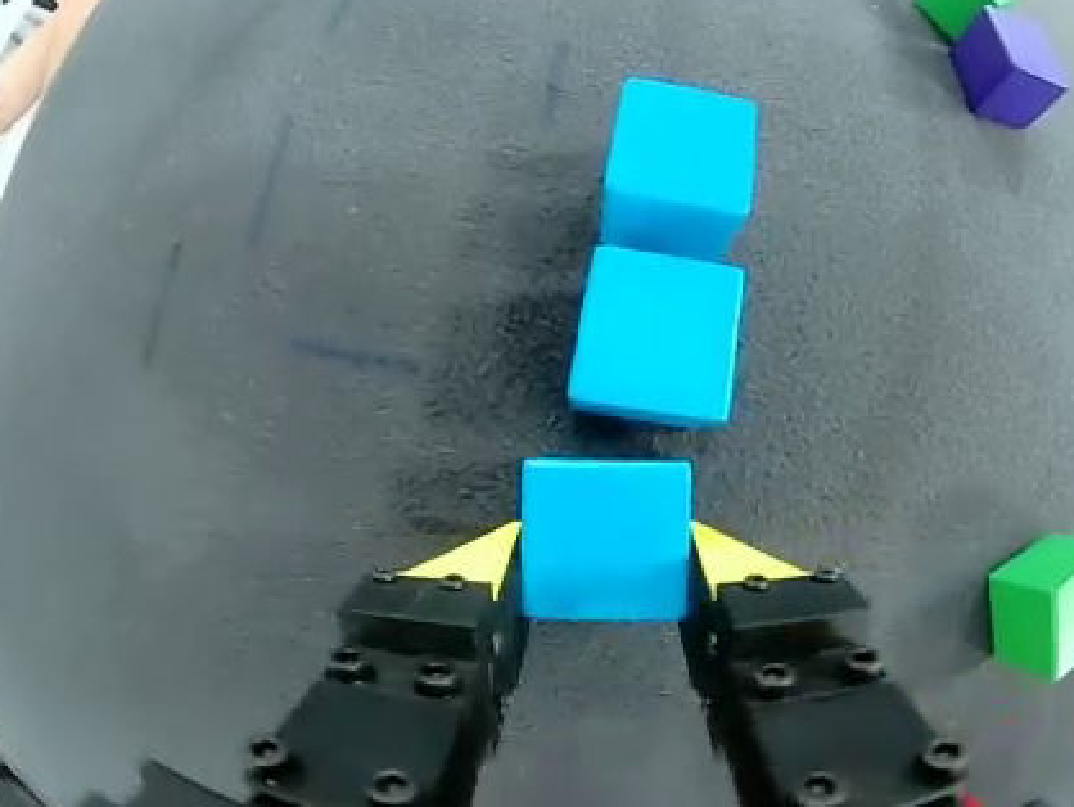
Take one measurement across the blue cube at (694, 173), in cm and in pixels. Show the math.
True span ~ 3.1 cm
Opposite edges: (610, 159), (754, 183)
Span in pixels = sqrt((754 - 610)**2 + (183 - 159)**2) = 146 px
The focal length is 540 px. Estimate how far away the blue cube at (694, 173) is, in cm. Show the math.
Depth = focal length * true span / span in pixels = 540 * 3.1 / 146 = 11.5 cm
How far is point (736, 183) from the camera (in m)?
0.108
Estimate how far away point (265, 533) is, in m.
0.115
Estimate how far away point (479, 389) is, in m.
0.126
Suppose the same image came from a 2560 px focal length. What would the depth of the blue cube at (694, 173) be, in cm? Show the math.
Depth = focal length * true span / span in pixels = 2560 * 3.1 / 146 = 54.4 cm
